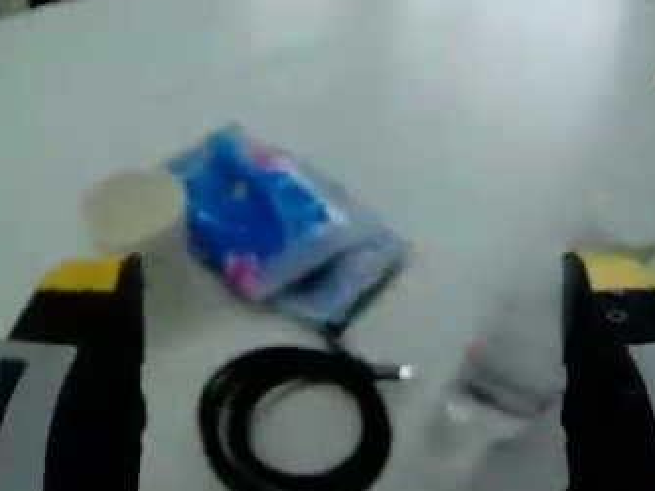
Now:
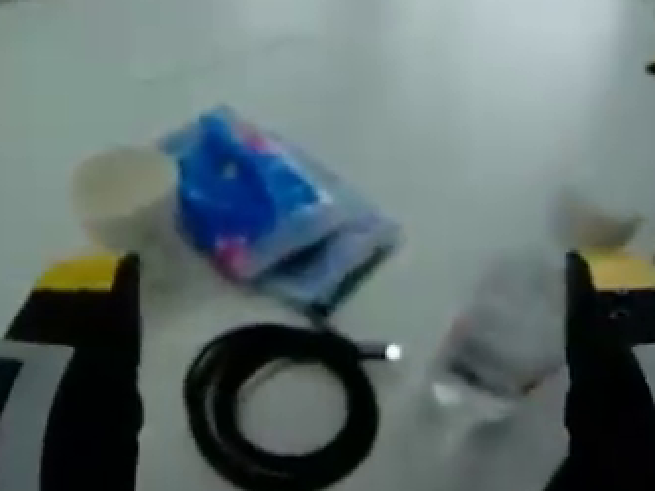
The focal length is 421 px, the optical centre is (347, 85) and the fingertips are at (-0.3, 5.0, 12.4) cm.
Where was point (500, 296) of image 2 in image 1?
[513, 315]
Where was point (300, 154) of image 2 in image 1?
[311, 171]
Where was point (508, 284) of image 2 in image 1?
[521, 303]
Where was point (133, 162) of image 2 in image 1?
[142, 185]
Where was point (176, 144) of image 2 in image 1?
[184, 165]
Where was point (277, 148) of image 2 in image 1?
[286, 166]
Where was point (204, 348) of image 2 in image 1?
[218, 370]
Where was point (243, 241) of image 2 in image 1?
[254, 259]
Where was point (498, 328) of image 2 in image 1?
[511, 347]
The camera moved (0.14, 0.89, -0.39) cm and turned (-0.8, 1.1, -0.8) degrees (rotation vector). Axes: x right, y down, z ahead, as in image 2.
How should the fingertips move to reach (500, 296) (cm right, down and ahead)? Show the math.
Match in image 1: (513, 315)
Lens distortion: too large to triangulate
Estimated depth ~ 13.6 cm
Right of the camera ~ 5.7 cm
Down from the camera ~ 7.9 cm
Offset = (right, down, depth) - fingertips = (5.7, 7.9, 13.6) - (-0.3, 5.0, 12.4) = (6.0, 2.9, 1.2) cm
If I closed now, would that point be between the fingertips? no
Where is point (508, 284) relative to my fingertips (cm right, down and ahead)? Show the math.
Match in image 1: (521, 303)
Lens distortion: too large to triangulate
Estimated depth ~ 13.5 cm
Right of the camera ~ 6.0 cm
Down from the camera ~ 7.4 cm
Offset = (right, down, depth) - fingertips = (6.0, 7.4, 13.5) - (-0.3, 5.0, 12.4) = (6.3, 2.4, 1.1) cm
If I closed now, would that point be between the fingertips? no
